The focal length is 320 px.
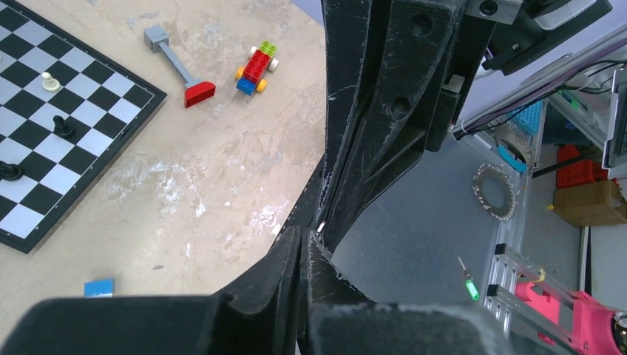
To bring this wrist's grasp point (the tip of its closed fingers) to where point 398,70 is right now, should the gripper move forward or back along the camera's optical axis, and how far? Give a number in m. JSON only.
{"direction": "back", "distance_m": 0.024}

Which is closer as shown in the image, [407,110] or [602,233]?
[407,110]

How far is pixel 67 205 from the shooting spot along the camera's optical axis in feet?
1.500

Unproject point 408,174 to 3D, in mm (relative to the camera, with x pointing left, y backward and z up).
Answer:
(-218, -771, 13)

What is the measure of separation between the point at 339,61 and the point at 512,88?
0.776 metres

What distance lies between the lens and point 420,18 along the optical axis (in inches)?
4.37

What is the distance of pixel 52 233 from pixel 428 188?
2.420ft

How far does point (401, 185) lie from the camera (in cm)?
75.0

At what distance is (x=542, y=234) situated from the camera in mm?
2270

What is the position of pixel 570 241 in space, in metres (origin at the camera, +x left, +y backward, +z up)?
(-1.916, -2.388, -0.465)

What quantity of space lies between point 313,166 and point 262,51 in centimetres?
25.5

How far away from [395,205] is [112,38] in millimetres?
657

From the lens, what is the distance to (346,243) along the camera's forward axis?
25.40 inches

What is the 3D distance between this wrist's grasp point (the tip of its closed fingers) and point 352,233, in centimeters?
52.2

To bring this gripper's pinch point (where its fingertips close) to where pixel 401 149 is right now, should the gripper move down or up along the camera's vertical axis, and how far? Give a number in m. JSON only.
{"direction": "up", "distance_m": 0.040}

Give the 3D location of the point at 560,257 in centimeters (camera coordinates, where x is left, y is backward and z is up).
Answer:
(-175.6, -227.6, -56.1)

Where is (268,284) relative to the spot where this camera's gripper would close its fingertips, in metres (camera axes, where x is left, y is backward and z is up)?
(0.005, 0.066, -0.003)

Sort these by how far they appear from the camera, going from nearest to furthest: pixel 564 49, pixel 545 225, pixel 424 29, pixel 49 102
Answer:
pixel 424 29
pixel 49 102
pixel 564 49
pixel 545 225

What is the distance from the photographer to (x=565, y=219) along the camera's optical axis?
2460 mm

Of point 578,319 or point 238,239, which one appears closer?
point 238,239

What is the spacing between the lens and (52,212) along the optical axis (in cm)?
44.6

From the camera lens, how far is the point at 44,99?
1.588 feet

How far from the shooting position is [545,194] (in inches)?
96.16

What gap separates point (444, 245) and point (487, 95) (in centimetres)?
38.8

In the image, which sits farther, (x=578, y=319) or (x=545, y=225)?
(x=545, y=225)

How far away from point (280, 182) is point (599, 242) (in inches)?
109.81

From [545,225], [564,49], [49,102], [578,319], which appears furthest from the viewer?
[545,225]
